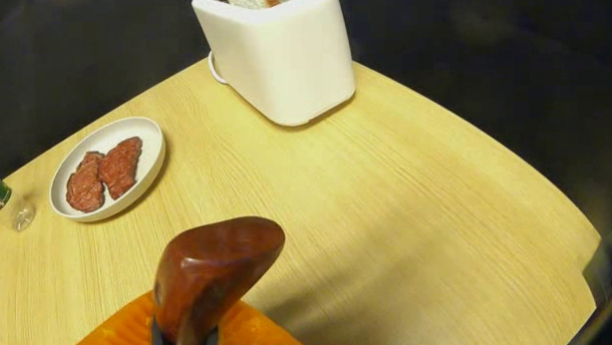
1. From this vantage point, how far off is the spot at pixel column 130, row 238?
312 mm, roughly.
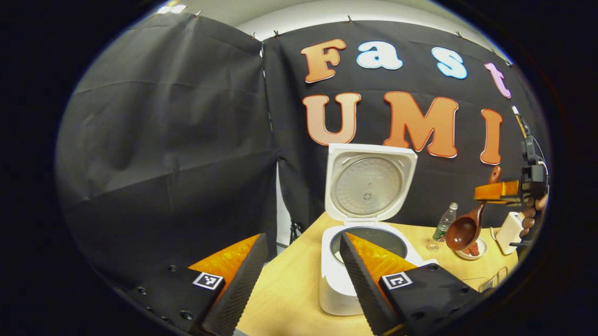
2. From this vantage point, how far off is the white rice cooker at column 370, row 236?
446 mm, roughly.
